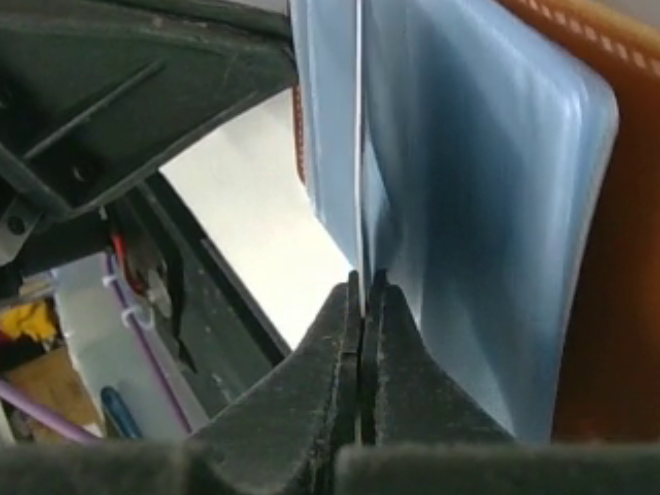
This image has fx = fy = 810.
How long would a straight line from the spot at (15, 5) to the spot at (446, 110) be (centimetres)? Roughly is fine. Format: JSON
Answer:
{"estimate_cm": 13}
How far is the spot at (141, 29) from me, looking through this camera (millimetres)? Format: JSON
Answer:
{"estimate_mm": 209}
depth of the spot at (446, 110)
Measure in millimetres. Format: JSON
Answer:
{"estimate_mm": 135}
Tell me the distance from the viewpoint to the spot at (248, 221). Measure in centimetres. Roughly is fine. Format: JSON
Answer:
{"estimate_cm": 32}
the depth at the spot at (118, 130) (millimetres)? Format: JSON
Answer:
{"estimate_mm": 234}
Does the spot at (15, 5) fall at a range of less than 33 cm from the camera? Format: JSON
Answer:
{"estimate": true}
